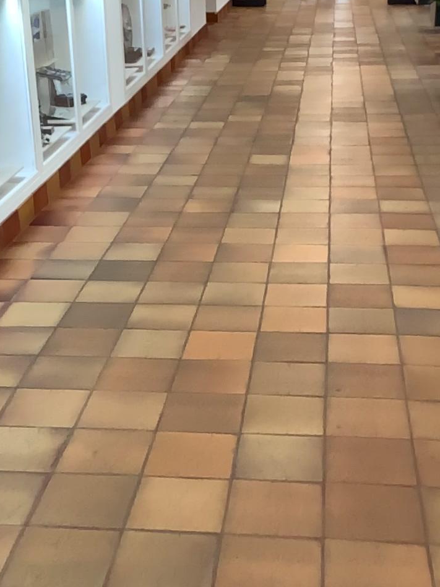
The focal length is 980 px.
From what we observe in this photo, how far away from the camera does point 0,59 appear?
14.1ft

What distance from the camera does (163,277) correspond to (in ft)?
13.5

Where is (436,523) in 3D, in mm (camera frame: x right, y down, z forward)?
(546, 580, 2473)

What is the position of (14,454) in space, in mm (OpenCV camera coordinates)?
(-593, 463, 2841)

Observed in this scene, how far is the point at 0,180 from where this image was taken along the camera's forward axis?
14.5ft

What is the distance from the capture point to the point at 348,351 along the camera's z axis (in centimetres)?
340

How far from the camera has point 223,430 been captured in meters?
2.93

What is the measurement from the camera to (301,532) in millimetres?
2458

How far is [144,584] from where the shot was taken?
229 cm

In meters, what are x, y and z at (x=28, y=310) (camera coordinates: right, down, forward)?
(-0.75, 0.07, 3.84)

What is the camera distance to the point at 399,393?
3121 millimetres

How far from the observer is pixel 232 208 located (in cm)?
497
